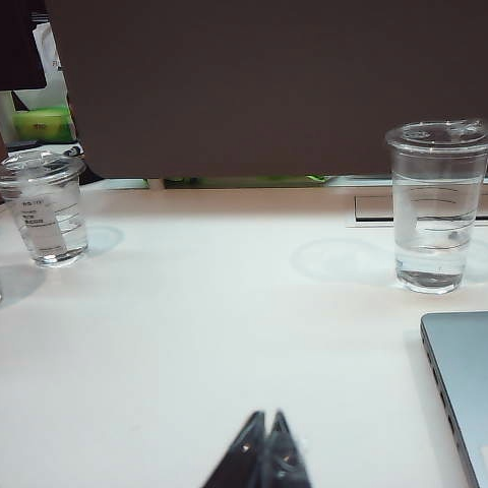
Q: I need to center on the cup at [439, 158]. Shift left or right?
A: right
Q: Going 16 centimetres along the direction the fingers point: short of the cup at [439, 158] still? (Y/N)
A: Y
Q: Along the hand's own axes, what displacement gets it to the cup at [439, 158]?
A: right: 10.8 centimetres; down: 3.9 centimetres; forward: 29.5 centimetres
